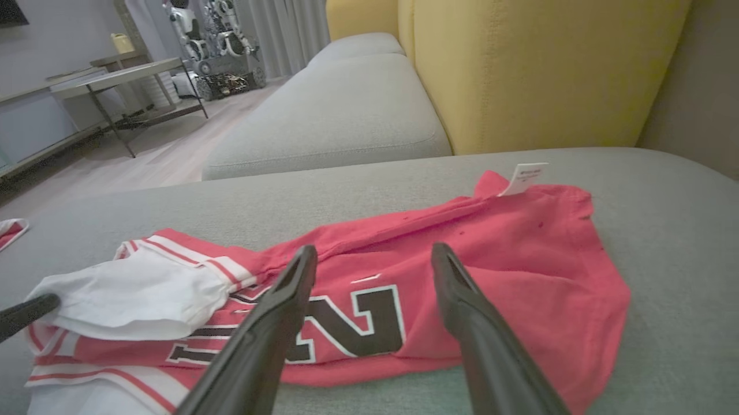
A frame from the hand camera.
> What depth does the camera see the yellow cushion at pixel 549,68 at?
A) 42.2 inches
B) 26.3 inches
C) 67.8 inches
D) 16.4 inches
D
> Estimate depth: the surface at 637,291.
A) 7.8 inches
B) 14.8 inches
A
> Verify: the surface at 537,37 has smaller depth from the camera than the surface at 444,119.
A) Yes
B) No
A
